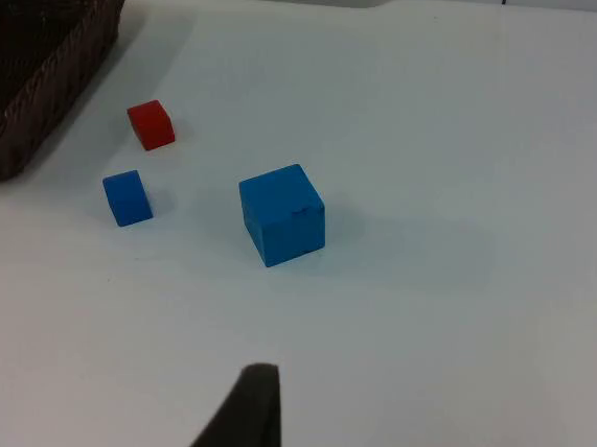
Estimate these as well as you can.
Need depth of the large blue block from the camera. (Unit: meters)
Answer: 0.453 m
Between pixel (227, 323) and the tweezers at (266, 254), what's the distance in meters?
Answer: No tweezers in view, so I can't say.
